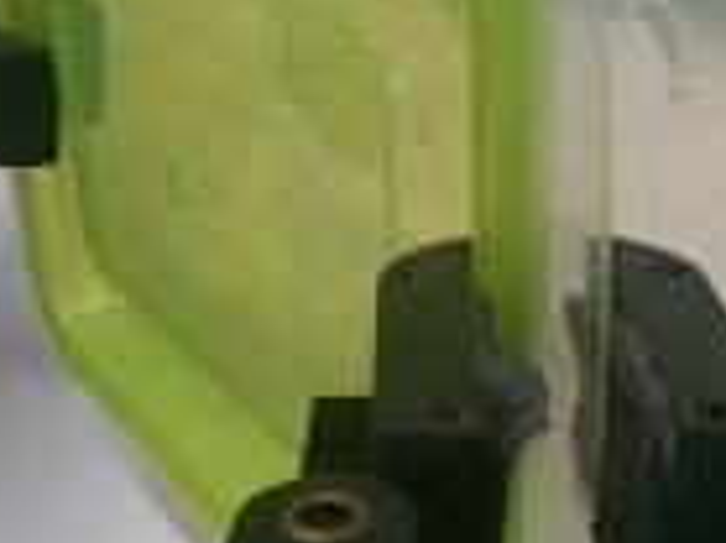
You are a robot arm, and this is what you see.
Operator: Calculate the distance from the spot at pixel column 592, row 237 to the container at column 248, row 91. Give it in centimetres. Answer in JSON.
Robot: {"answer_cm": 10.0}
Operator: Calculate the distance from the spot at pixel column 49, row 138 to the spot at pixel column 295, row 39. Give it in centimetres. Answer in JSON.
Robot: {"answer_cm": 6.4}
Operator: Calculate the distance from the spot at pixel column 582, row 127 to the spot at pixel column 394, row 399. Give it in centimetres. Answer in JSON.
Robot: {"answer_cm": 2.8}
Operator: Calculate the distance from the spot at pixel column 556, row 388 to the spot at pixel column 430, row 441. Give it in centimetres. Answer in JSON.
Robot: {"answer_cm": 2.3}
Operator: Along the viewing direction, how far away is the spot at pixel column 592, row 237? Give it in centimetres. Answer in JSON.
Robot: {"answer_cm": 9.4}
Operator: Need depth of the spot at pixel column 49, row 138 from the camera. Give it in centimetres. Answer in JSON.
Robot: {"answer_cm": 21.2}
